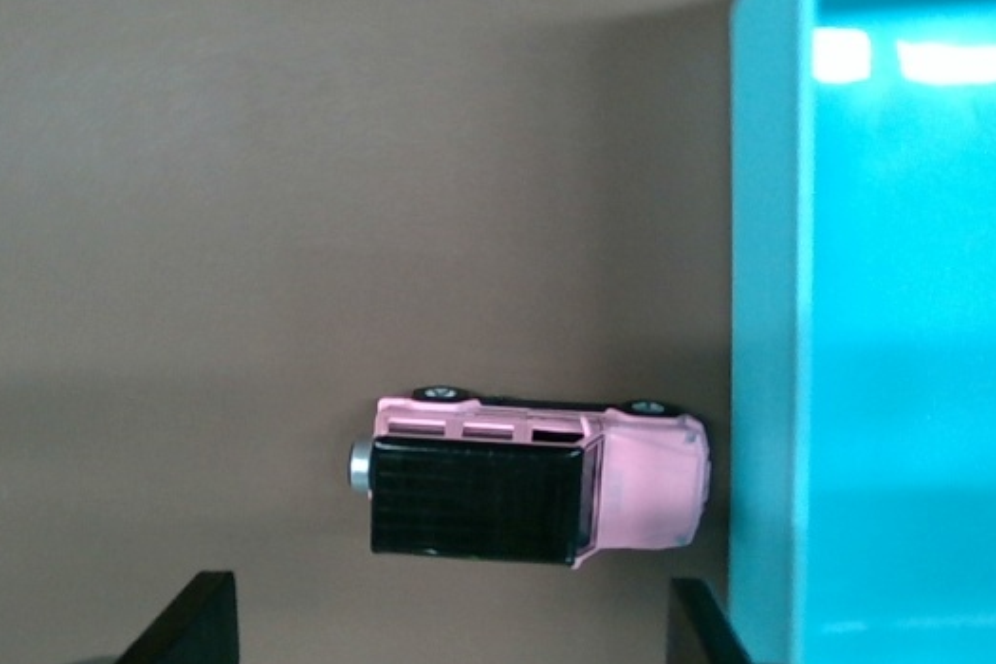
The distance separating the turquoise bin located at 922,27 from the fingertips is 0.230 metres.
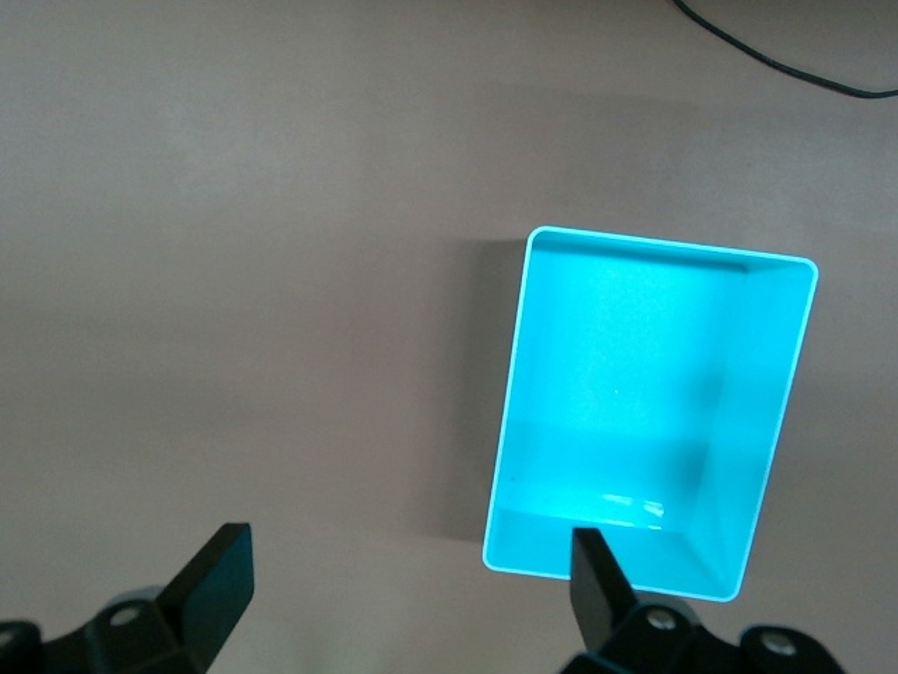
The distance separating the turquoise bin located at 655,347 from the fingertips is 0.430 metres.
